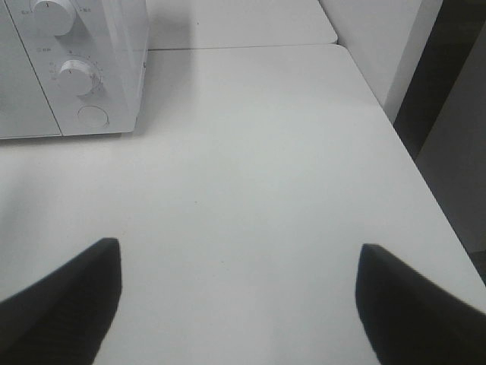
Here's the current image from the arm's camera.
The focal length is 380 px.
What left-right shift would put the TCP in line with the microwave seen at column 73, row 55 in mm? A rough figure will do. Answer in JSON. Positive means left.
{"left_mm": 180}
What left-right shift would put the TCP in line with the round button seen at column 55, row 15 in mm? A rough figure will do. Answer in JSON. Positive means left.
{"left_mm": 177}
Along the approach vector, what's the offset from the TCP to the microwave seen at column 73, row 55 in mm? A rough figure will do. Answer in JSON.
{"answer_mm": 339}
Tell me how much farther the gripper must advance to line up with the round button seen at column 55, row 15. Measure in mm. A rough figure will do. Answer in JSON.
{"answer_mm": 304}
